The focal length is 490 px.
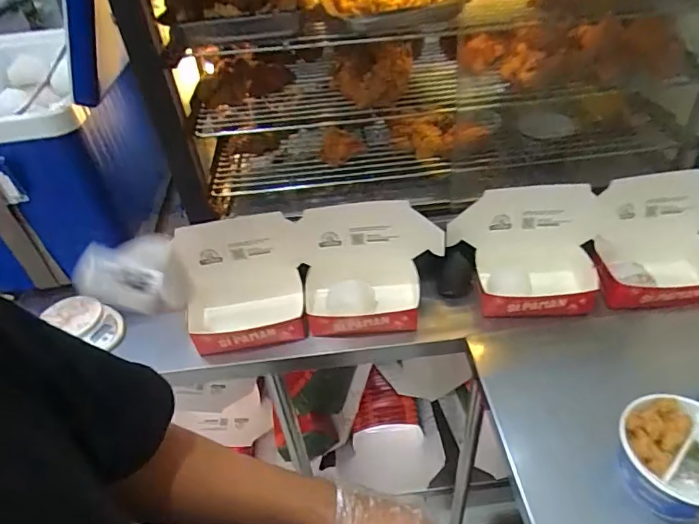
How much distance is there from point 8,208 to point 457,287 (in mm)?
766

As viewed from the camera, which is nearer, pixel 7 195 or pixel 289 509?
pixel 289 509

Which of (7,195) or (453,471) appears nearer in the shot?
(7,195)

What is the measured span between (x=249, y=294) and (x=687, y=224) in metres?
0.75

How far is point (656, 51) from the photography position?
706mm

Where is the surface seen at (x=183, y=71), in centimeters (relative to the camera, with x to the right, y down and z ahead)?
(-36.9, -42.4, 110.4)

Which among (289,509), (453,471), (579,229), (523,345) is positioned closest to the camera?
(289,509)

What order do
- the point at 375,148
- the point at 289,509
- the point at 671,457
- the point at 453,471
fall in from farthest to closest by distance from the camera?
the point at 453,471
the point at 375,148
the point at 671,457
the point at 289,509

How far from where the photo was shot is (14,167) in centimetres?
81.7

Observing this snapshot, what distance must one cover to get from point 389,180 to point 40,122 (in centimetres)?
59.6

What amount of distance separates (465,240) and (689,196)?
1.181 feet

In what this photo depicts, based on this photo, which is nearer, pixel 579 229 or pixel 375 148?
pixel 579 229

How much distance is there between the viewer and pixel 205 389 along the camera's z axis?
1204 millimetres

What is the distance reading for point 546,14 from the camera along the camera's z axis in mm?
713

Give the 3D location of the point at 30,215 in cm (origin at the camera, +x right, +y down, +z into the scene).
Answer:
(-53.9, -7.9, 84.6)

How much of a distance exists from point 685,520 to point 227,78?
916 mm

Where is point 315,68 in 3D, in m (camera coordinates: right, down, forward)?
(-0.060, -0.351, 0.891)

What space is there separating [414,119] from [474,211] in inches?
7.69

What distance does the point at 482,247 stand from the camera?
831 mm

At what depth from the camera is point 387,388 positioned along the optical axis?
4.163ft

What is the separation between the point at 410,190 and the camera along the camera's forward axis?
0.90m

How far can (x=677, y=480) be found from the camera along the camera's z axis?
507 millimetres

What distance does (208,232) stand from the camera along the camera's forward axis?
2.634 ft
